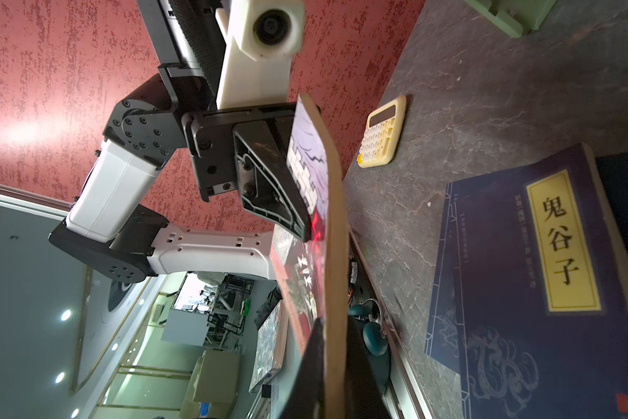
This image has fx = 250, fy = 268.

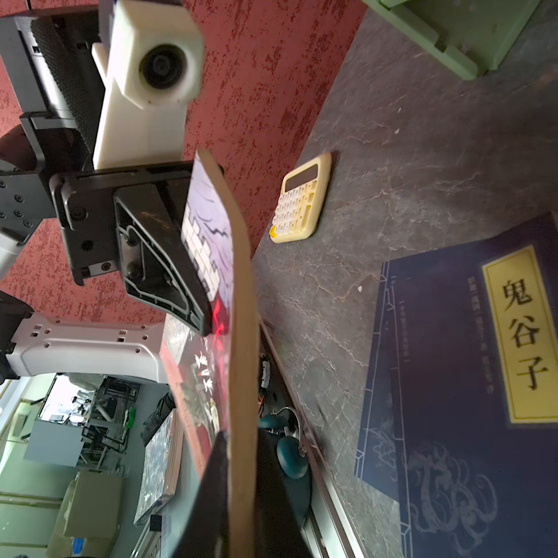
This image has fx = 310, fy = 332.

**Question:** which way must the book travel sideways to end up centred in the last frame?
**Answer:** left

